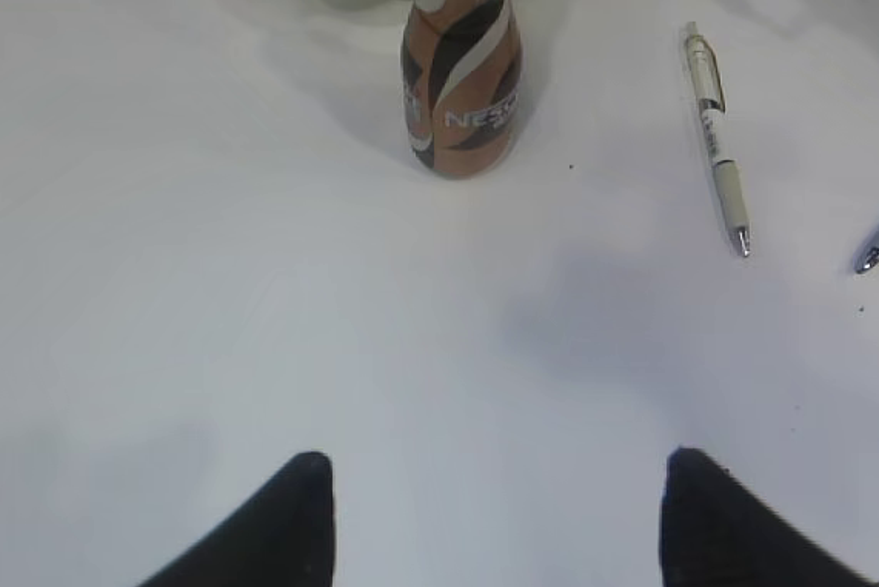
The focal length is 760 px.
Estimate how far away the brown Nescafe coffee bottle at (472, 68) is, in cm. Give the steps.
Real span: about 5.2 cm
Edges: (402, 68), (521, 68)
Apparent span = 521 - 402 = 119 px
Depth = focal length * real span / apparent span = 760 * 5.2 / 119 = 33.2 cm
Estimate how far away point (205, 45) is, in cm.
43.0
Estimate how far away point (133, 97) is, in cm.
41.7
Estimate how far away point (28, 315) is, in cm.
37.8
